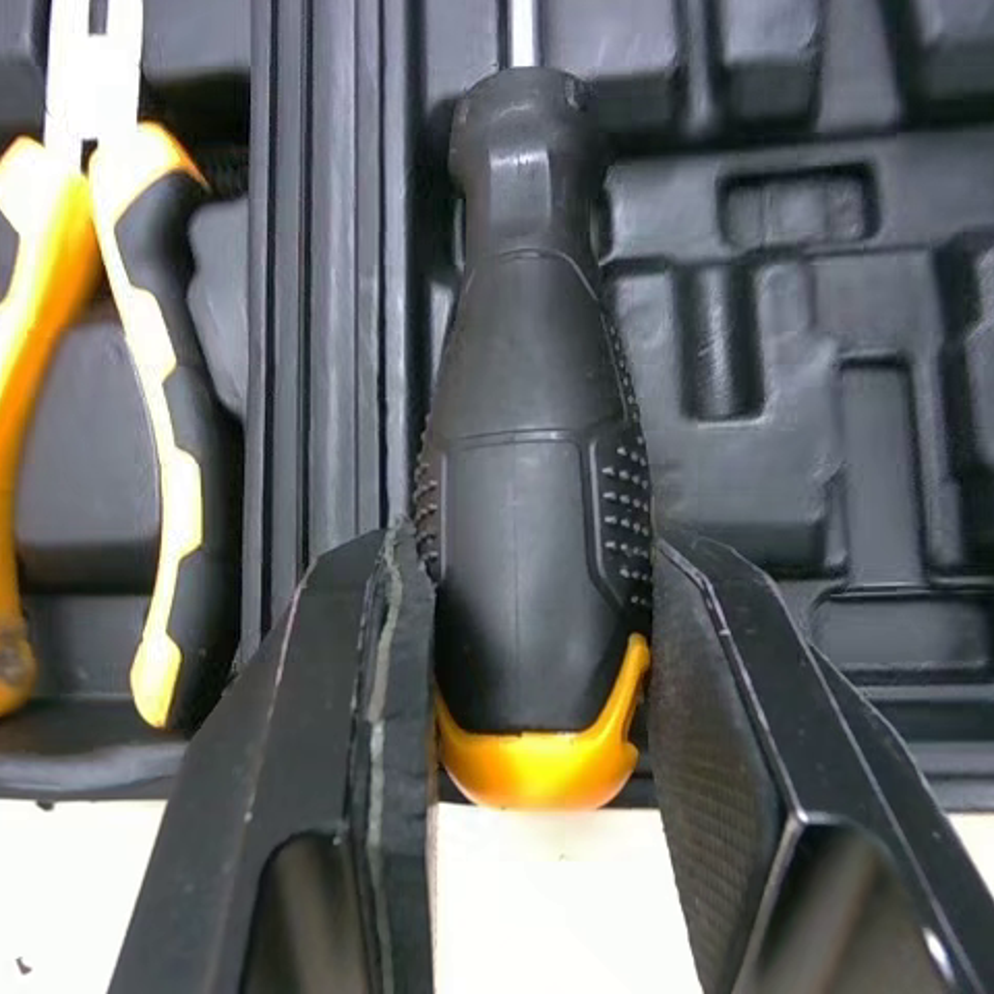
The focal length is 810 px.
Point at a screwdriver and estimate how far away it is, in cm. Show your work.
Pixel: (531, 311)
Edges: (424, 438), (639, 420)
Apparent span = sqrt((639 - 424)^2 + (438 - 420)^2) = 216 px
Physical span: about 2.5 cm
Distance = focal length * physical span / apparent span = 810 * 2.5 / 216 = 9.4 cm
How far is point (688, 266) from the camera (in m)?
0.13
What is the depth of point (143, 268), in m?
0.13
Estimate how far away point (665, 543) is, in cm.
8.7
